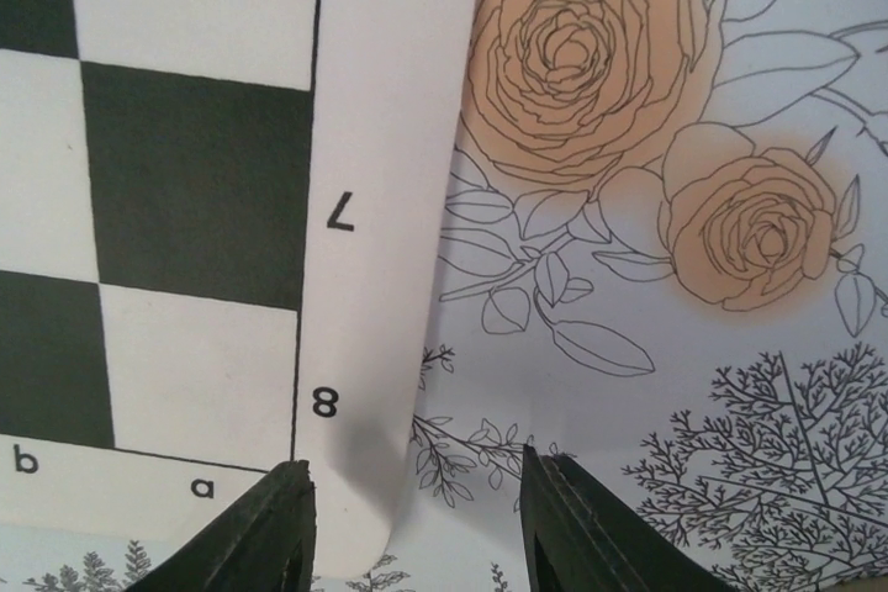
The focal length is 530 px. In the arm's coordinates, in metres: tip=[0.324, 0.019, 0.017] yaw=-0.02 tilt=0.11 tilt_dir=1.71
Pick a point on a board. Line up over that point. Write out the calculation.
Board: at (170, 165)
Spot straight below the gripper: (430, 454)
Error right in the image ≈ -0.042 m
Error up in the image ≈ 0.057 m
Image right, in the arm's axes = (cos(yaw), sin(yaw)) = (cos(-0.02), sin(-0.02)) = (1.000, -0.020)
Image up, in the arm's axes = (-sin(yaw), cos(yaw)) = (0.020, 1.000)
Move = error right * image right + error up * image up = -0.042 * (1.000, -0.020) + 0.057 * (0.020, 1.000) = (-0.041, 0.058) m
Target = tip + move = (0.324, 0.019) + (-0.041, 0.058) = (0.283, 0.077) m
Length of the move = sqrt((-0.041)^2 + 0.058^2) = 0.071 m
Already lined up (within 0.02 m)? 0.071 >= 0.02, so no
